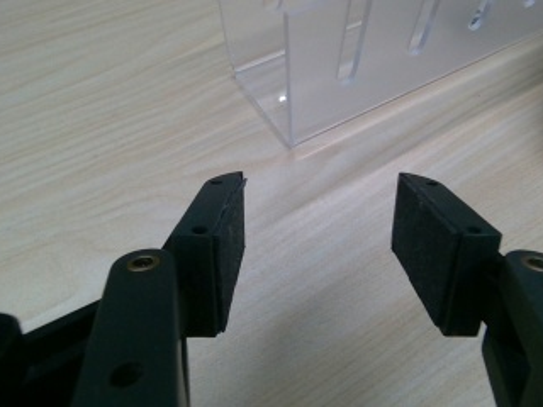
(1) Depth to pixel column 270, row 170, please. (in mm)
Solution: 172 millimeters
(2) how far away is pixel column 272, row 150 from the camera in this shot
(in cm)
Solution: 17.8 centimeters
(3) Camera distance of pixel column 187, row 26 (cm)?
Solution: 23.6 centimeters
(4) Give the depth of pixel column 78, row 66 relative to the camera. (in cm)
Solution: 22.0 centimeters
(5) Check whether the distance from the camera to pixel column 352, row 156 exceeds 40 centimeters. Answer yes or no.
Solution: no
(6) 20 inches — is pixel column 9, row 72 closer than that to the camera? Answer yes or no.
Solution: yes
